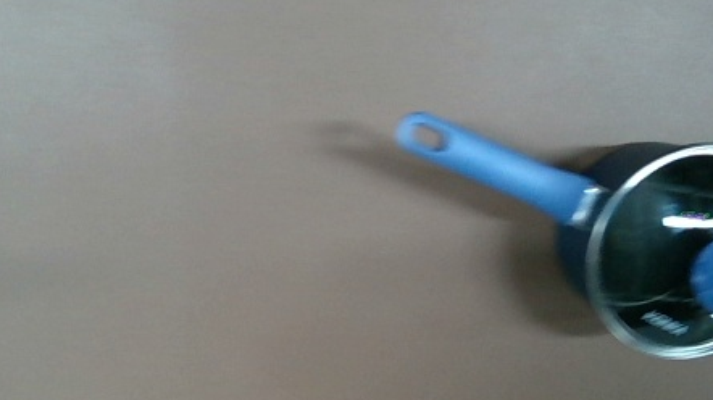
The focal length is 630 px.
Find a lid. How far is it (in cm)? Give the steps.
Location: (696, 242)
Opposite edges: (694, 145), (694, 357)
Span in pixels = 357 − 145 = 212 px
Physical span ≈ 17.0 cm
Depth = focal length × physical span / span in pixels = 630 × 17.0 / 212 = 50.5 cm
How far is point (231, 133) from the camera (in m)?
0.53
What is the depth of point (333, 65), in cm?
51.9
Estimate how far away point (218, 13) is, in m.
0.51
